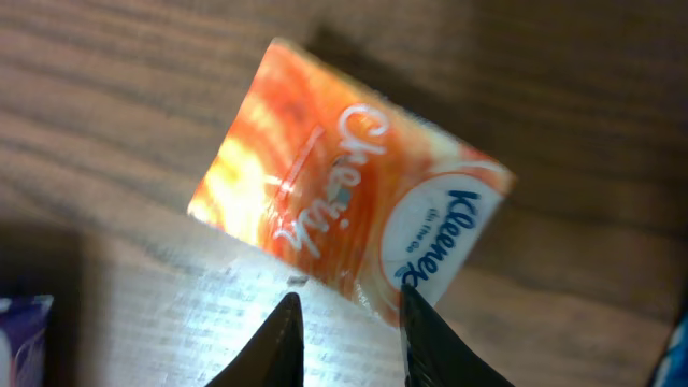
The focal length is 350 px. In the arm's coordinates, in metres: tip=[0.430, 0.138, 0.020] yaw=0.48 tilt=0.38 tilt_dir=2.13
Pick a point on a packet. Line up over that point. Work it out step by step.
Packet: at (23, 311)
Where the gripper would land: (343, 287)
Error right in the picture ≈ -0.105 m
Error up in the picture ≈ -0.006 m
Picture right, in the arm's axes = (cos(yaw), sin(yaw)) = (cos(0.48), sin(0.48)) = (0.887, 0.462)
Picture up, in the arm's axes = (-sin(yaw), cos(yaw)) = (-0.462, 0.887)
Move = error right * picture right + error up * picture up = -0.105 * (0.887, 0.462) + (-0.006) * (-0.462, 0.887) = (-0.090, -0.054) m
Target = tip + move = (0.430, 0.138) + (-0.090, -0.054) = (0.340, 0.084) m
Distance to move = sqrt((-0.090)^2 + (-0.054)^2) = 0.105 m
Lined up to begin with (within 0.02 m)? 0.105 >= 0.02, so no
